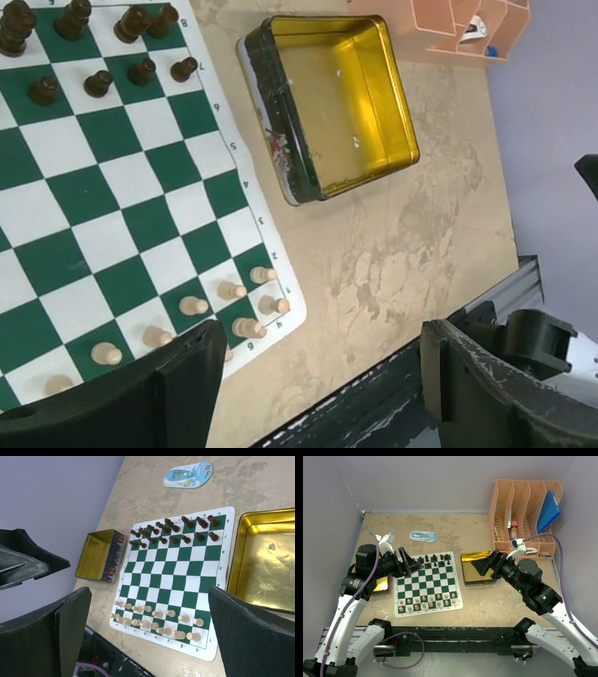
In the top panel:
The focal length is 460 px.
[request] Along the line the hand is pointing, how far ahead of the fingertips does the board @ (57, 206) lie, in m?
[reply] around 0.156 meters
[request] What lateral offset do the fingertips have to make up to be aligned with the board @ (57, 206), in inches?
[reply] left by 7.9 inches
